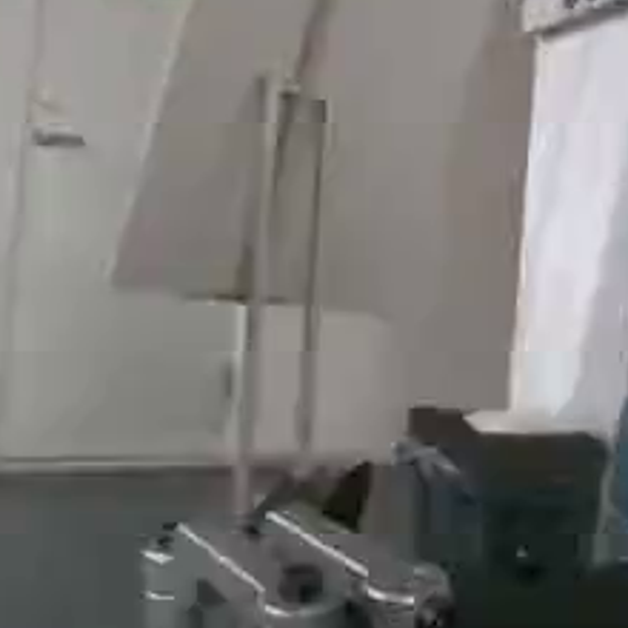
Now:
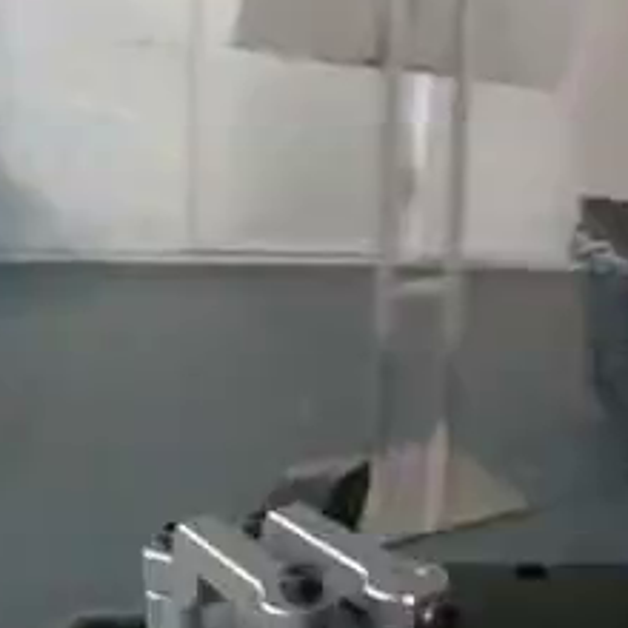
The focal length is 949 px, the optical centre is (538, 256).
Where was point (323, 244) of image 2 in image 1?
[138, 445]
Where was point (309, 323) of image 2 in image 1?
[130, 530]
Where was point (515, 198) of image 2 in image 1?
[332, 395]
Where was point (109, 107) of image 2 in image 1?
out of view
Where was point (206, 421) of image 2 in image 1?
out of view
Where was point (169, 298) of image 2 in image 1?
out of view
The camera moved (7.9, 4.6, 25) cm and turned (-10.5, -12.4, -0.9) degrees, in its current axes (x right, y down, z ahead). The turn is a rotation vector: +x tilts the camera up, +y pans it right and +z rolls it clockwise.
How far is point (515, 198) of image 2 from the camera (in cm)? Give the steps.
Same point in image 1: (332, 395)
Lens distortion: small
Corrected for the turn = (332, 395) rotated by (10.5, 12.4, 0.9) degrees = (541, 217)
Shift in x = 541 − 515 = 26 px
Pixels from centre = 541 − 538 = 3 px
Depth = (focal length × move right − pixels from centre × move ahead) ÷ shift = (949 × 7.9 − 3 × 25) ÷ 26 = (7497.1 − 75) ÷ 26 = 7422.1 ÷ 26 = 285.5 cm
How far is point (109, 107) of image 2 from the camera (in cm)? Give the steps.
Same point in image 1: out of view, so can't triangulate
Depth by eye ≈ 268.6 cm
